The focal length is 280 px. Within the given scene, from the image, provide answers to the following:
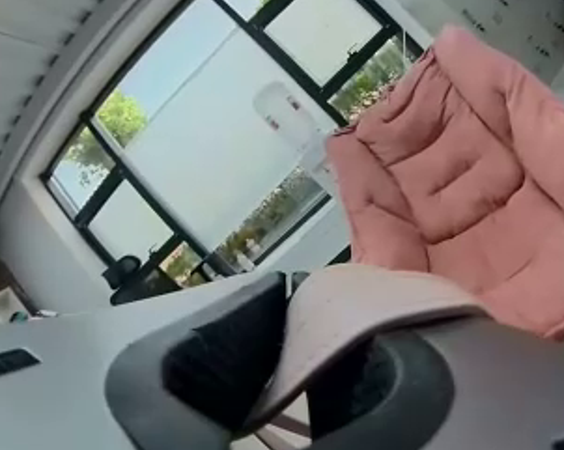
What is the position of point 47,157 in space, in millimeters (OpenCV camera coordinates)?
(-2488, -543, 2474)

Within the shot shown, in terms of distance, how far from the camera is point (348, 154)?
0.973 meters

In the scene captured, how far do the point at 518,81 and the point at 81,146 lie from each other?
132.34 inches

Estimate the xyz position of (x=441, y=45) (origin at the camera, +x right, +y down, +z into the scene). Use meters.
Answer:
(0.521, -0.540, 0.700)

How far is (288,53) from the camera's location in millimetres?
2055

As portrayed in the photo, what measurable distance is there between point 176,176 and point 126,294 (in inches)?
42.89

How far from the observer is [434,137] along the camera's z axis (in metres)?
0.823

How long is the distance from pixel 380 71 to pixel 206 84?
5.041ft

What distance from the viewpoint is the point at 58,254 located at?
2.543m

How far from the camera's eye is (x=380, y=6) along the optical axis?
1.796 m

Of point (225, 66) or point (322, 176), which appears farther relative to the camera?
point (225, 66)

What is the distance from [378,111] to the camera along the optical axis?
910mm

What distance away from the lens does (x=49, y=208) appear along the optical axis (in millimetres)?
2536

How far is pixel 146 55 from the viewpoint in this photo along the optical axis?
7.031 feet

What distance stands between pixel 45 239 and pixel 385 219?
10.451 ft

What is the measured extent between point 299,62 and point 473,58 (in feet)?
5.805

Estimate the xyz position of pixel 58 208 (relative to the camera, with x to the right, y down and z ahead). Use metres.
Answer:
(-2.386, -0.037, 2.660)

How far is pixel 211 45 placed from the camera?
2.079m

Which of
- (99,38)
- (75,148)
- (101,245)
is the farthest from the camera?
(101,245)

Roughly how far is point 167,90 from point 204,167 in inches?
30.95

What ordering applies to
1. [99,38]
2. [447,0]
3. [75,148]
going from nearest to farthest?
1. [447,0]
2. [99,38]
3. [75,148]

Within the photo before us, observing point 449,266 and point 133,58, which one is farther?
point 133,58

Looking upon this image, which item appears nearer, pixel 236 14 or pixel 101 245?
pixel 236 14
